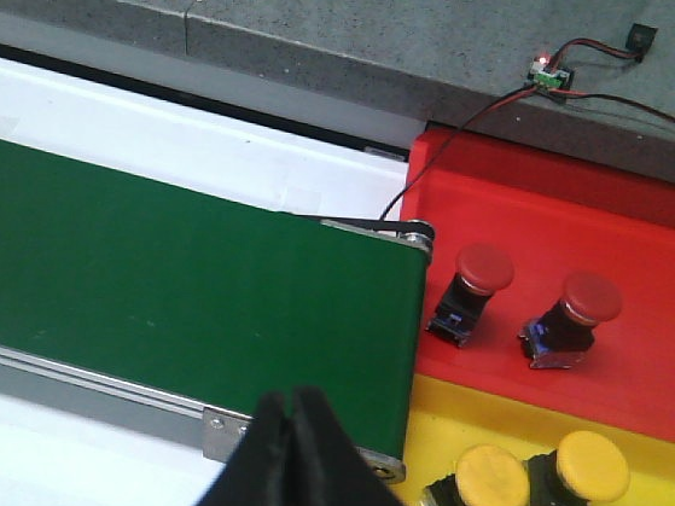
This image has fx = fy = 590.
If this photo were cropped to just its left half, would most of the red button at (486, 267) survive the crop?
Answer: No
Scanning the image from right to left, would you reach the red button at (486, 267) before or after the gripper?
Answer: Before
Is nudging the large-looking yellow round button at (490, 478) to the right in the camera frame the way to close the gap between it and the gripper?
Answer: No
